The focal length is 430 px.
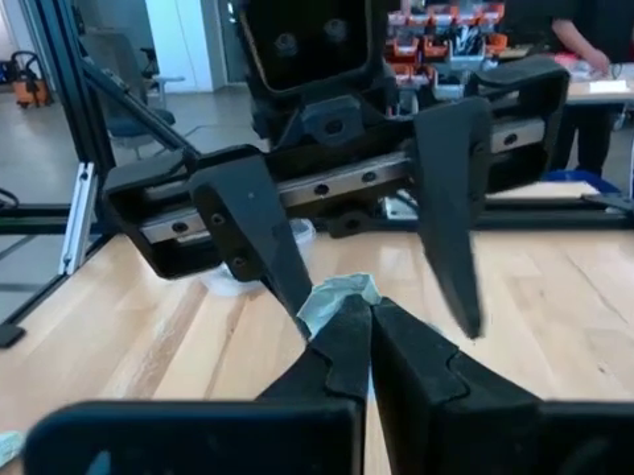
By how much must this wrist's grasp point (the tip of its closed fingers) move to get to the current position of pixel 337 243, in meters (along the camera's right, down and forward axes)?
(0.015, -0.011, 0.456)

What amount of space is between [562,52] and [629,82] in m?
0.367

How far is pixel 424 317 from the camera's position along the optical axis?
41.7cm

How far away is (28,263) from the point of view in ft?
7.503

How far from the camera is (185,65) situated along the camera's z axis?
15.799 feet

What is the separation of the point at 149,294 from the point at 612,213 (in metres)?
0.595

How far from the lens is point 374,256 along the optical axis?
1.732ft

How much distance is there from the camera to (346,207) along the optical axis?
18.8cm

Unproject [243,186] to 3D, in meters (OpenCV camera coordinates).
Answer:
(-0.026, -0.018, 0.152)

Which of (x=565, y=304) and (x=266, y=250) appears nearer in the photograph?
(x=266, y=250)

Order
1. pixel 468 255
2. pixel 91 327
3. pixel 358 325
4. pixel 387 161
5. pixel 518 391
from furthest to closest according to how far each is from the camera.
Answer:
pixel 91 327 → pixel 387 161 → pixel 468 255 → pixel 358 325 → pixel 518 391

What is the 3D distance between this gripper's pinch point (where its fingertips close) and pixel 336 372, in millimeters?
44

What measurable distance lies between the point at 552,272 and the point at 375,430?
0.299 meters

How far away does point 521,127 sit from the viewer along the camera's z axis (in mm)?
171

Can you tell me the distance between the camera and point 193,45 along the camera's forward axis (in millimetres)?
4740

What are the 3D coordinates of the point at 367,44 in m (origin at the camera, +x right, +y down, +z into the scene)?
(0.019, -0.074, 0.163)

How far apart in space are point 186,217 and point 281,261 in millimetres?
57

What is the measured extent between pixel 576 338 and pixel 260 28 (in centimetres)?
37.9

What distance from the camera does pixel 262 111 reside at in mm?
174

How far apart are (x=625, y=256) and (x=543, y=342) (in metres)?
0.214

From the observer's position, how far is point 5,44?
466.8 centimetres

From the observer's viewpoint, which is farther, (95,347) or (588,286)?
(588,286)

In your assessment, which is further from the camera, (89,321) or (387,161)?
(89,321)

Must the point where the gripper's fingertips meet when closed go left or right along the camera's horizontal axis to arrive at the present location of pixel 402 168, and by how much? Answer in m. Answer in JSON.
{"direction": "right", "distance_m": 0.023}

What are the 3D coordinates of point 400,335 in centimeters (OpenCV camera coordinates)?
(1.6, 1.9, 8.0)

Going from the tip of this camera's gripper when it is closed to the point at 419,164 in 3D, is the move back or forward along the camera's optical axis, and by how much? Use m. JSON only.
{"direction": "forward", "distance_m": 0.041}

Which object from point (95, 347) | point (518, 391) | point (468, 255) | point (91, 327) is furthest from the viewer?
point (91, 327)
